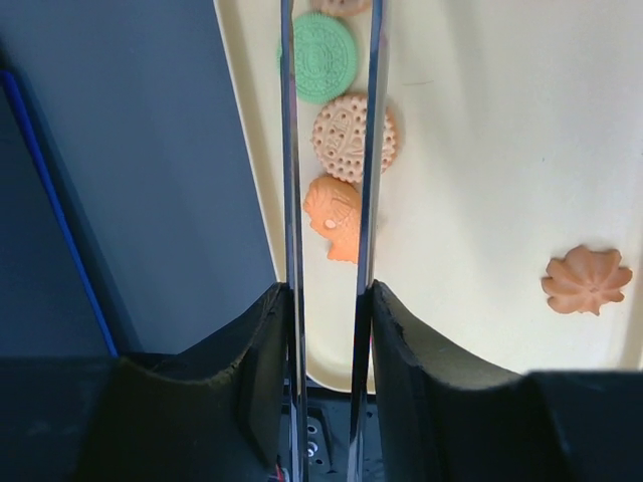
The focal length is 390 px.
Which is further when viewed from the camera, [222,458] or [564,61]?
[564,61]

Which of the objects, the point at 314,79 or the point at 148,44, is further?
the point at 148,44

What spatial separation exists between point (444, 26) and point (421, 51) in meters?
0.015

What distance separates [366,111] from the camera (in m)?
0.207

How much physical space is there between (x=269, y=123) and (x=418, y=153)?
3.49 inches

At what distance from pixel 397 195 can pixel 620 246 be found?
12.6 centimetres

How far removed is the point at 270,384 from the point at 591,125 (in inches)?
7.76

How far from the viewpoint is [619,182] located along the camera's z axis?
0.201m

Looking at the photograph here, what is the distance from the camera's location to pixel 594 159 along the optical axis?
0.200m

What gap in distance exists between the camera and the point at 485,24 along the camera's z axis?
186mm

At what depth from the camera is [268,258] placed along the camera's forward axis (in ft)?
0.913

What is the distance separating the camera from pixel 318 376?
303 mm

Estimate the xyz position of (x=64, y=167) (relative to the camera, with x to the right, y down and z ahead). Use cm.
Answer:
(-19.4, -5.5, 28.7)

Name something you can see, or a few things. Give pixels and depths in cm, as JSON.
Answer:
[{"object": "round dotted orange cookie", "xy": [352, 136], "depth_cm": 21.5}, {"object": "orange flower cookie", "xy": [588, 282], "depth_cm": 21.8}, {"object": "green cookie", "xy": [319, 55], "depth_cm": 20.4}]

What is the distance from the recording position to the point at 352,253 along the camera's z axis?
0.246 meters

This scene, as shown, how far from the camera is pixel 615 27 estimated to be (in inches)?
6.89

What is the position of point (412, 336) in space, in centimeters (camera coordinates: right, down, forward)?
(2.0, 2.2, 9.2)
